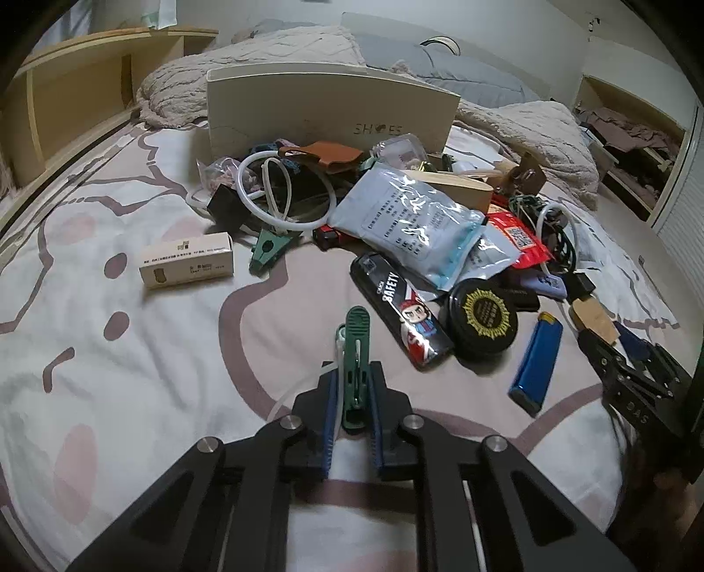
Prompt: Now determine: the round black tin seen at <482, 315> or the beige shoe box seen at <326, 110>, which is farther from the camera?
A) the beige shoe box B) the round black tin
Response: A

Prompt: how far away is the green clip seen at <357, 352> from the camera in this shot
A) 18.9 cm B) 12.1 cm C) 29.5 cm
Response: B

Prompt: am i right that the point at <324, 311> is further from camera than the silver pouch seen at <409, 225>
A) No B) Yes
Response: A

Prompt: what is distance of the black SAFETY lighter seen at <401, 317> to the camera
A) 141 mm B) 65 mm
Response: A

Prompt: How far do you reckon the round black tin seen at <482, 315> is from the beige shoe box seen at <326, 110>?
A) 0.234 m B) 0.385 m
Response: A

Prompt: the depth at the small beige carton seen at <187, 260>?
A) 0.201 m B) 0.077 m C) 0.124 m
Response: C

